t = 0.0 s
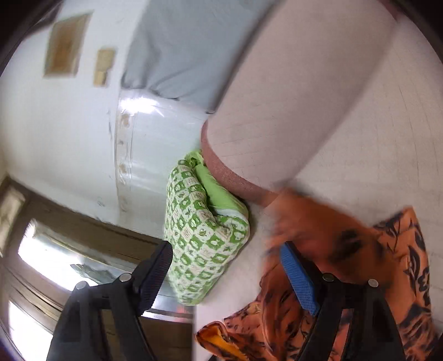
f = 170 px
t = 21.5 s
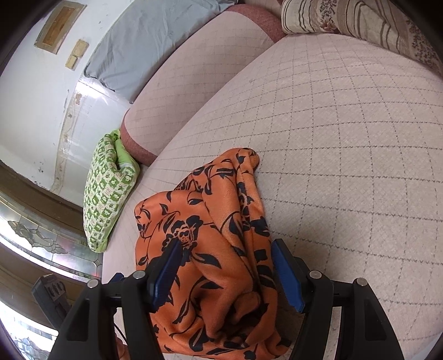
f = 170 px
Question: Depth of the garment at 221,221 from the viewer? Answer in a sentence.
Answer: The garment at 221,221 lies at roughly 0.143 m from the camera.

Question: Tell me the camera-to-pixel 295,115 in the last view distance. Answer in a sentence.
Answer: Along the camera's viewing axis, pixel 295,115 in the last view is 0.208 m out.

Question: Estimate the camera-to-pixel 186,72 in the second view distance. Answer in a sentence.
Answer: Along the camera's viewing axis, pixel 186,72 in the second view is 0.450 m out.

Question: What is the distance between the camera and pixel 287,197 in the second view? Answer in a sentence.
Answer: The range from the camera to pixel 287,197 in the second view is 0.173 m.

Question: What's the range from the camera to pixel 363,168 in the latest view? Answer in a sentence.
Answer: Seen from the camera, pixel 363,168 in the latest view lies at a depth of 0.120 m.

